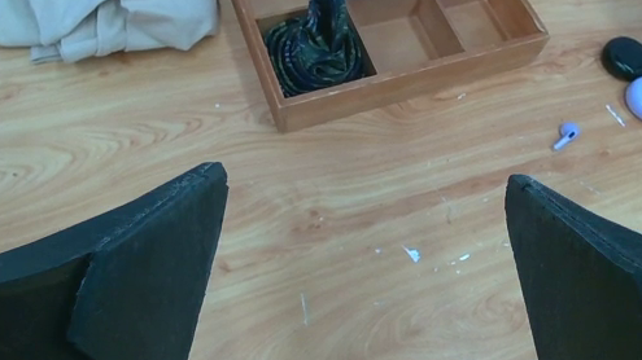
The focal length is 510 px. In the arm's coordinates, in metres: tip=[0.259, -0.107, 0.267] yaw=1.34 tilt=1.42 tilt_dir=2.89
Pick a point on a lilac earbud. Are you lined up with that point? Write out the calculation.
Lilac earbud: at (568, 131)
Spot straight below the gripper: (318, 322)
Error right in the picture ≈ 0.218 m
Error up in the picture ≈ 0.173 m
Picture right, in the arm's axes = (cos(yaw), sin(yaw)) = (cos(1.34), sin(1.34)) = (0.229, 0.973)
Picture up, in the arm's axes = (-sin(yaw), cos(yaw)) = (-0.973, 0.229)
Move = error right × picture right + error up × picture up = 0.218 × (0.229, 0.973) + 0.173 × (-0.973, 0.229) = (-0.118, 0.252) m
New position = tip + move = (0.259, -0.107) + (-0.118, 0.252) = (0.141, 0.145) m
Distance to move = √((-0.118)² + 0.252²) = 0.278 m
Lined up (within 0.02 m)? 0.278 ≥ 0.02, so no
